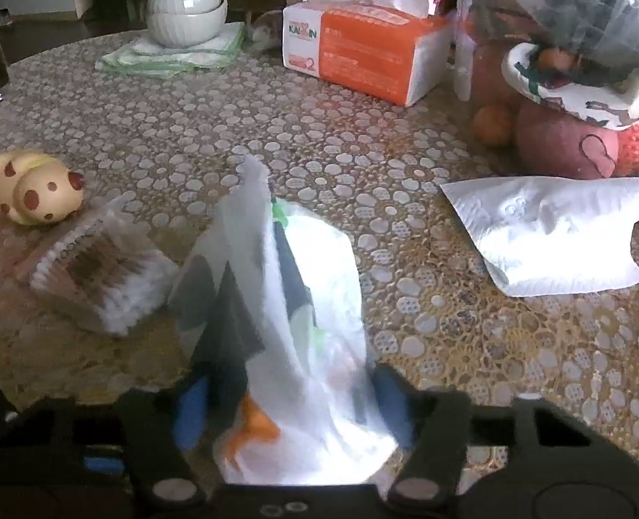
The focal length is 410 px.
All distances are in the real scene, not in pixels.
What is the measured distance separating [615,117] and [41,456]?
0.308 metres

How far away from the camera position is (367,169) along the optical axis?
0.269 m

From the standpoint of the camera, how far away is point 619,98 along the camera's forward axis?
0.194 metres

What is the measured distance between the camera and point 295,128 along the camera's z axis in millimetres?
301

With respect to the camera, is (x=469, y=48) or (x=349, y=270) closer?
(x=349, y=270)

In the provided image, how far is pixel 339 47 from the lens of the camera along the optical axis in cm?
31.8

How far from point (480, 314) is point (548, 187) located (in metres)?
0.098

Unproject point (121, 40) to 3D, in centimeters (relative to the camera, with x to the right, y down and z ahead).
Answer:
(-27.1, -31.2, 47.0)

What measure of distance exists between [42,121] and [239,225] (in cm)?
34.4

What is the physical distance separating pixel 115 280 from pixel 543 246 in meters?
0.226

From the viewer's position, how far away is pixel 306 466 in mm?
104

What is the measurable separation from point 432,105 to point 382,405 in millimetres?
296

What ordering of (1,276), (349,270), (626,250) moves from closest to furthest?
(349,270) → (1,276) → (626,250)

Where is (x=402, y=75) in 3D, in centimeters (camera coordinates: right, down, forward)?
(6.8, -14.8, 30.3)

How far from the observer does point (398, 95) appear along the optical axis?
1.040 ft

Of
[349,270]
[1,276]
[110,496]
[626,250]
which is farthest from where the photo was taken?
[626,250]

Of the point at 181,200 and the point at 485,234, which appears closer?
the point at 485,234

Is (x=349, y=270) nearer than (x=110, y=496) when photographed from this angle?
No

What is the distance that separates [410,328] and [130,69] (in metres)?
0.391

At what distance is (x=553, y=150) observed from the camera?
0.793 feet

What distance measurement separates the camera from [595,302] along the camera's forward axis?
0.204 metres

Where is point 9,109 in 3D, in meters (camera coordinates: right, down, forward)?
(-0.354, -0.179, 0.353)

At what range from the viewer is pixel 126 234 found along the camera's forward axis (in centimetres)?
19.3
